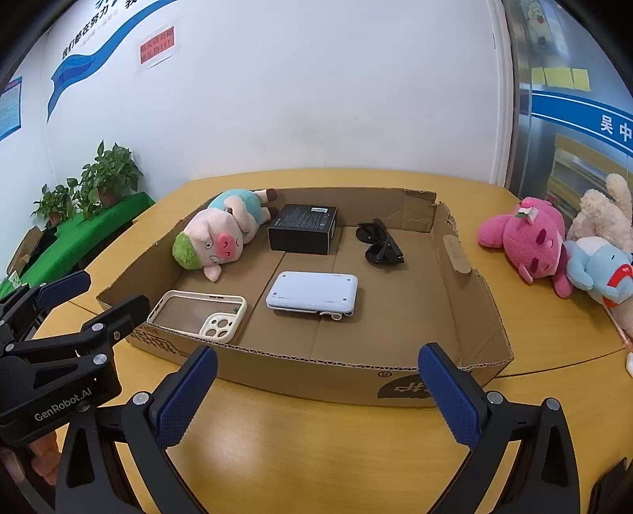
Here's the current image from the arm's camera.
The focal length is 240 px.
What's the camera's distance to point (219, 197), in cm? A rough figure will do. Approximately 39 cm.
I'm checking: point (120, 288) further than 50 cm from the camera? No.
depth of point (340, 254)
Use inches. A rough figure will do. Approximately 15 in.
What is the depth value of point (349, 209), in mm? Approximately 441 mm.
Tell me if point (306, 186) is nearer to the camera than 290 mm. No.
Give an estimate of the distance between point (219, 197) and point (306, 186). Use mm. Approximately 357 mm.
